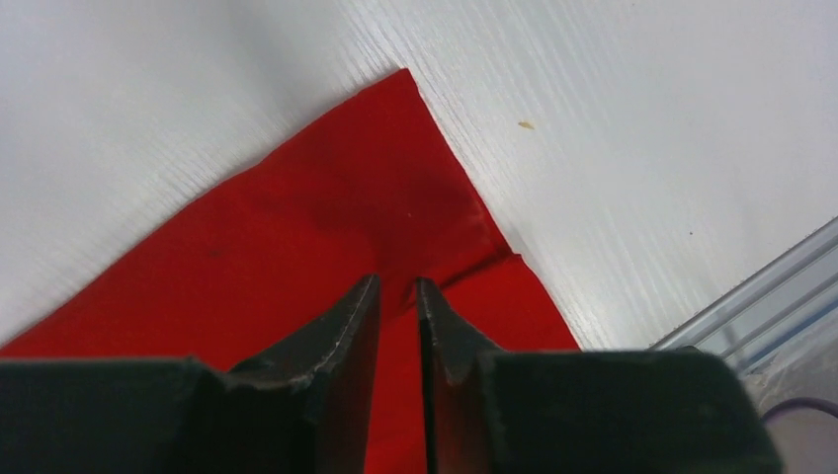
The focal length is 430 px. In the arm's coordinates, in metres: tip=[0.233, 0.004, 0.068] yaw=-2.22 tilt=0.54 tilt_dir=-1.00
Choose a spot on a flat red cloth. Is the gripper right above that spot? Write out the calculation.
Flat red cloth: pixel (327, 227)
Where the gripper would land: (379, 231)
Gap right in the picture ~ -0.024 m
Gap up in the picture ~ 0.004 m
Picture right, in the arm's axes = (cos(yaw), sin(yaw)) = (cos(-2.22), sin(-2.22)) = (-0.605, -0.797)
Picture up, in the arm's axes = (-sin(yaw), cos(yaw)) = (0.797, -0.605)
Move = gap right * picture right + gap up * picture up = -0.024 * (-0.605, -0.797) + 0.004 * (0.797, -0.605) = (0.018, 0.017) m
Goal = tip + move = (0.233, 0.004) + (0.018, 0.017) = (0.251, 0.021) m
Length of the move = sqrt(0.018**2 + 0.017**2) = 0.025 m
Lined up (within 0.02 m)? 0.025 >= 0.02, so no
